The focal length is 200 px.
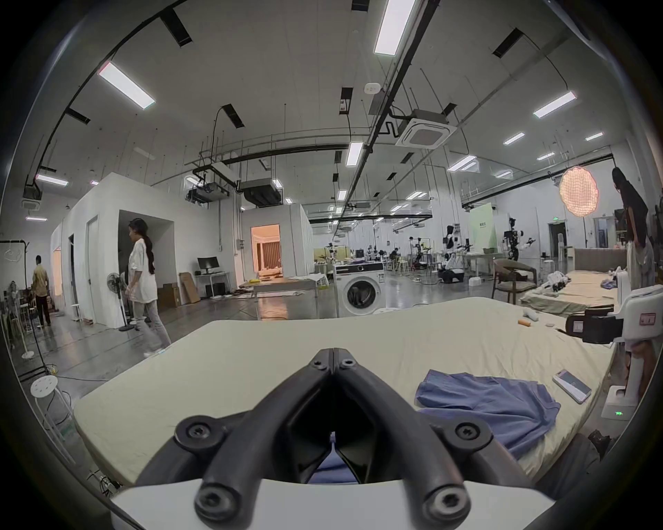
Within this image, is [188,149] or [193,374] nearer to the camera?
[193,374]

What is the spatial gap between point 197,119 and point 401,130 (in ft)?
18.27

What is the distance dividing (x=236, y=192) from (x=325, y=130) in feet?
12.05

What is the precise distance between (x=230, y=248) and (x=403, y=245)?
289.98 inches

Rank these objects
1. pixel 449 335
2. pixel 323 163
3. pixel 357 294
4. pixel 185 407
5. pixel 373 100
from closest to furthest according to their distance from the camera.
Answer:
pixel 185 407, pixel 449 335, pixel 357 294, pixel 373 100, pixel 323 163

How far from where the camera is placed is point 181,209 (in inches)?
178.58

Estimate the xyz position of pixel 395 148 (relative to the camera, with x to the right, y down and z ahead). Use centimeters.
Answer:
(263.5, -488.8, 694.2)

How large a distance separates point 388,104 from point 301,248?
5519 mm

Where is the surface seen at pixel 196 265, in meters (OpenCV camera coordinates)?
(-4.208, -0.010, 5.135)

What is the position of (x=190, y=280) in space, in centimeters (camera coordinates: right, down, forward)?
(-406.9, 43.8, 466.8)

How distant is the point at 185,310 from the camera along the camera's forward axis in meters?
3.76

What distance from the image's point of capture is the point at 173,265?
13.900ft

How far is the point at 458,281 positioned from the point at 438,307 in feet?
14.44

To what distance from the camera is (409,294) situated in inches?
164.71

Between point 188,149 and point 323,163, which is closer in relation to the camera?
point 188,149

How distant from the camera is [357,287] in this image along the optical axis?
7.842ft

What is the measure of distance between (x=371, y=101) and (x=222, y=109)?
4.23 m

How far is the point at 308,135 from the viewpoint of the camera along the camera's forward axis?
572.9 cm

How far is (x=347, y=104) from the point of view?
438.2cm

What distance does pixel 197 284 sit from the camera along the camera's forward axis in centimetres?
508.5

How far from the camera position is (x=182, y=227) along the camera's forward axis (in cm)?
460.2

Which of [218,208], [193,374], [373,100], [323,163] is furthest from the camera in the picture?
[323,163]
